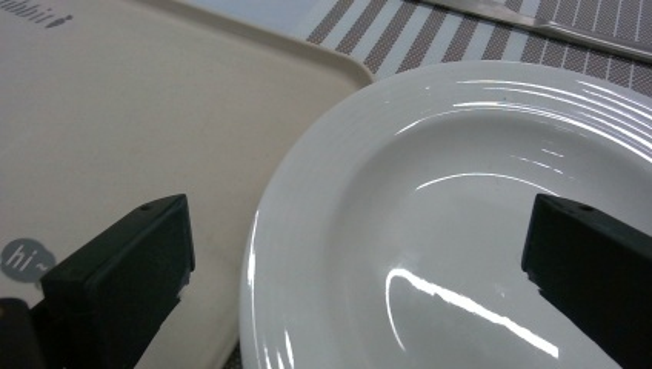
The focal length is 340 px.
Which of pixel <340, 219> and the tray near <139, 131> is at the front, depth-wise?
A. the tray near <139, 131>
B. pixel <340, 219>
B
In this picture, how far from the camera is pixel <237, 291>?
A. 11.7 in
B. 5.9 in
B
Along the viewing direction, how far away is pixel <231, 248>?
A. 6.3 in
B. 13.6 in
A
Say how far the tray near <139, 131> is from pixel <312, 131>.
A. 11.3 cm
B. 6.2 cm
A
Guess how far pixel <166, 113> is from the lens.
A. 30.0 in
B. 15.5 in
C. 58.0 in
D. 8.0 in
D
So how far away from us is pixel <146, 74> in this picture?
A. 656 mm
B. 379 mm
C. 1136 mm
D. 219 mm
D
